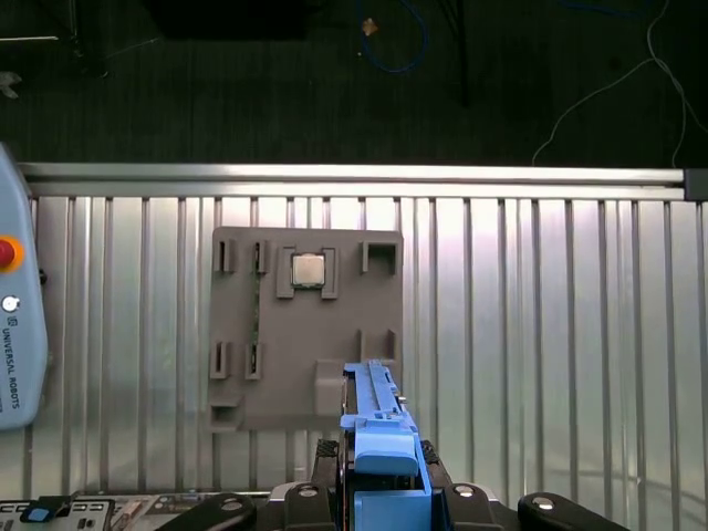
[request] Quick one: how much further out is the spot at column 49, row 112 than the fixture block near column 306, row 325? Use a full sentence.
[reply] The extra depth of the spot at column 49, row 112 over the fixture block near column 306, row 325 is 31.4 in.
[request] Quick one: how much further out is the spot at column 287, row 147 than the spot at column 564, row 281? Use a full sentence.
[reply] The extra depth of the spot at column 287, row 147 over the spot at column 564, row 281 is 31.6 in.
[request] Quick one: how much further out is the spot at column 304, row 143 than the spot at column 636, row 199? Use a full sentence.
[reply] The extra depth of the spot at column 304, row 143 over the spot at column 636, row 199 is 31.4 in.
